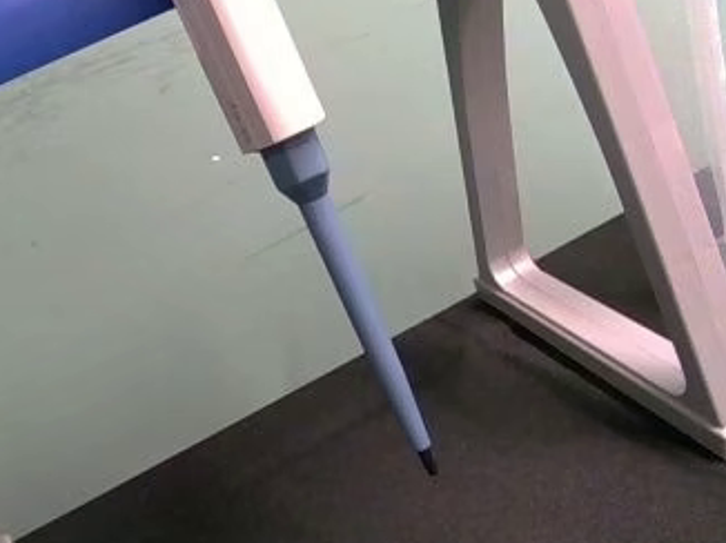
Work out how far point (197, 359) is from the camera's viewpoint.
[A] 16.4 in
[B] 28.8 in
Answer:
[B]
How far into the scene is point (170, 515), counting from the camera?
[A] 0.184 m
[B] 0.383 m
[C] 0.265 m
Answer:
[B]
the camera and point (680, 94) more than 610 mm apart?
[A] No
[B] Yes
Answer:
[B]
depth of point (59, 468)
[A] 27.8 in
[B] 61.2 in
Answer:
[A]
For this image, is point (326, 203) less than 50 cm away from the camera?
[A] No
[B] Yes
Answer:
[B]
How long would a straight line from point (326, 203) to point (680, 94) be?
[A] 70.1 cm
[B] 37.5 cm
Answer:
[A]
